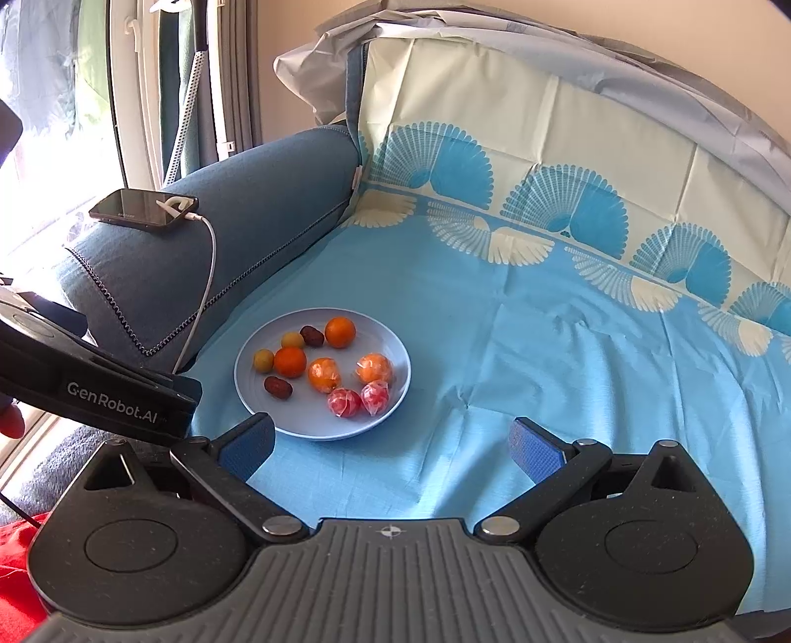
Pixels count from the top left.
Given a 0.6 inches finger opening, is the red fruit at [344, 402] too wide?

Yes

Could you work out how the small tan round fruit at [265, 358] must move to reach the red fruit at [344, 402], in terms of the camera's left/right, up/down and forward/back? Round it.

4 inches right, 2 inches down and 1 inch back

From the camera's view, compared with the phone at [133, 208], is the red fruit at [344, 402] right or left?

Right

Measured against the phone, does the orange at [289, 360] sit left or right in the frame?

Right

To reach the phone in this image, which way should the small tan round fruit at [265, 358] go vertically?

Up

